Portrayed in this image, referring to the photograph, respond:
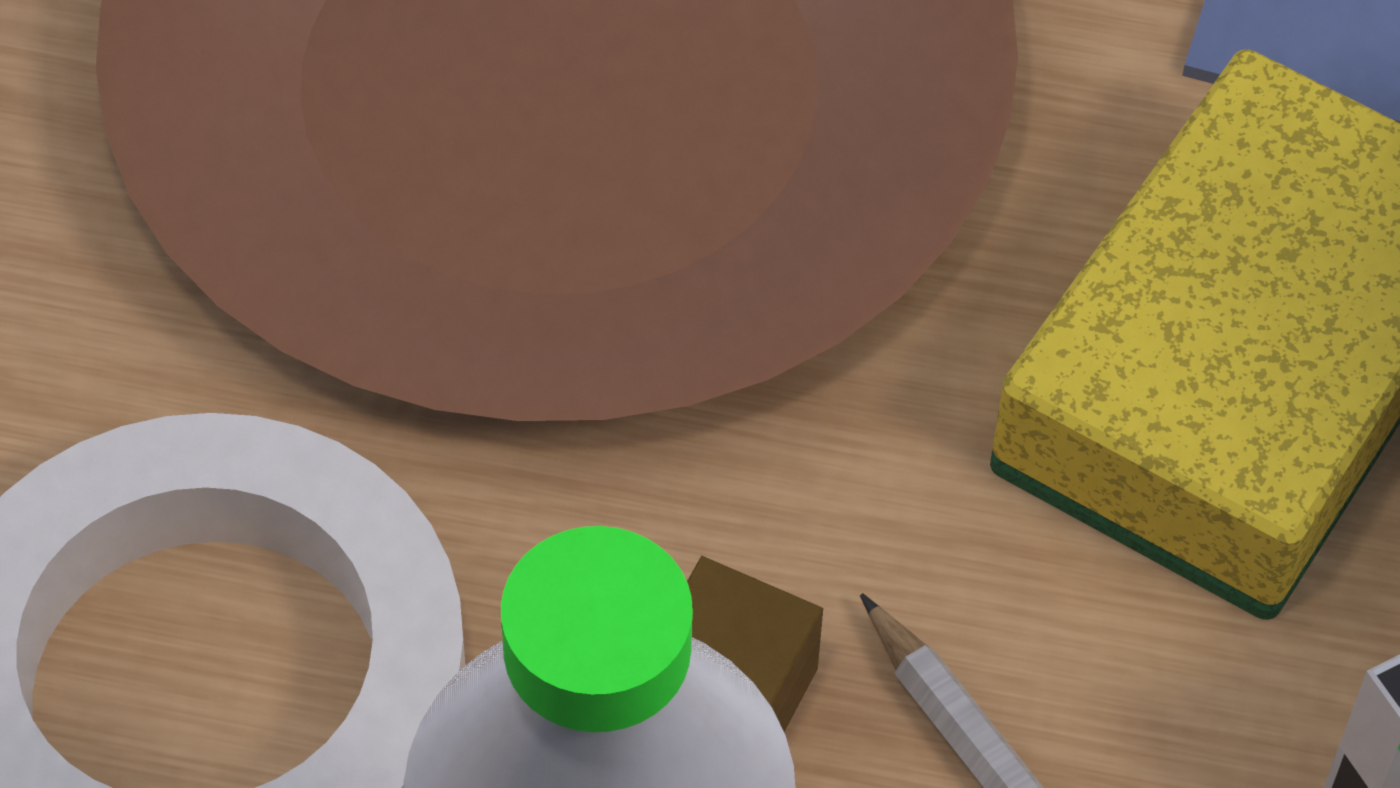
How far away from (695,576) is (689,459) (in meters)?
0.06

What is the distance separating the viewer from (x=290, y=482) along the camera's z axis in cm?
79.5

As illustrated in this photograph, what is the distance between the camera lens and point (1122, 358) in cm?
79.9

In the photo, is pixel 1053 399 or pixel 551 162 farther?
pixel 551 162

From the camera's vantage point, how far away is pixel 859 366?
2.761 feet

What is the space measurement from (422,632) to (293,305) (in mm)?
94

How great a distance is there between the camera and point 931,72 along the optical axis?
2.850ft

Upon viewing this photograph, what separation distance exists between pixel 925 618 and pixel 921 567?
0.01 m

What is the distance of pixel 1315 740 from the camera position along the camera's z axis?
0.79m

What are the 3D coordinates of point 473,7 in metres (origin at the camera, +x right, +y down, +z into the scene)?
(-0.056, -0.095, 0.891)

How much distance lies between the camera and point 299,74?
87.9 centimetres

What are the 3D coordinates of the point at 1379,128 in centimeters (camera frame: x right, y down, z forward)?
(15.7, -6.1, 83.4)

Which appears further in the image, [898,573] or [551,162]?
[551,162]

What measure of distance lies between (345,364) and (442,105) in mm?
90

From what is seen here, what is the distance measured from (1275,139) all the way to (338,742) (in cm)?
25.7

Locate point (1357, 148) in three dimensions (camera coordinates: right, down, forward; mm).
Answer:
(151, -56, 831)

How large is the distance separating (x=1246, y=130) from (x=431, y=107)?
0.20 m

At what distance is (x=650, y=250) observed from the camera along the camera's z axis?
0.85m

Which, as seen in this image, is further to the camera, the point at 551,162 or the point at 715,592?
the point at 551,162

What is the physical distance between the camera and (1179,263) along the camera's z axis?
2.668 ft

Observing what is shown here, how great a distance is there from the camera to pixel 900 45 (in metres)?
0.88
